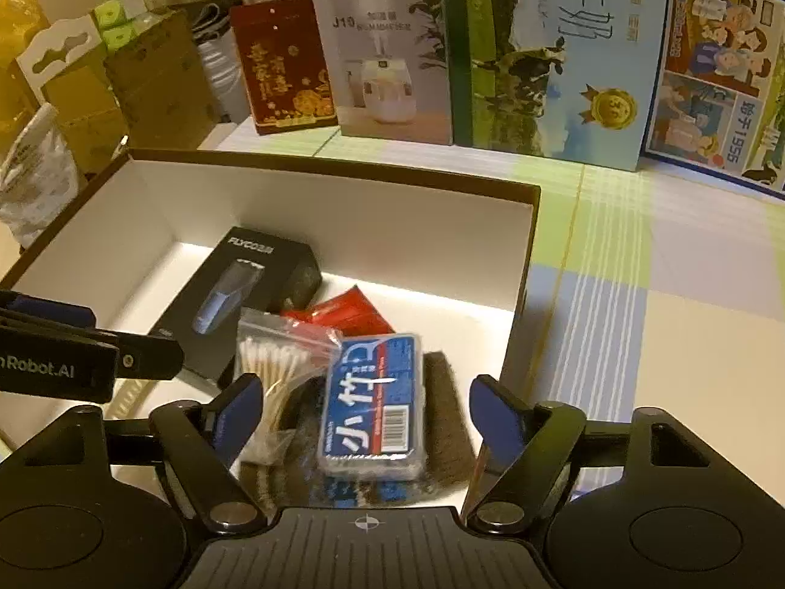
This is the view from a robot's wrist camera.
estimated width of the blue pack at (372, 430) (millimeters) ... 54
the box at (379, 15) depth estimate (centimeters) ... 38.7
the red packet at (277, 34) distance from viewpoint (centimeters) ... 44.7
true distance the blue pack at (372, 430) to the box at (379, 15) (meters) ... 0.365
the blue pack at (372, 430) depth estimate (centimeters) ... 22.6
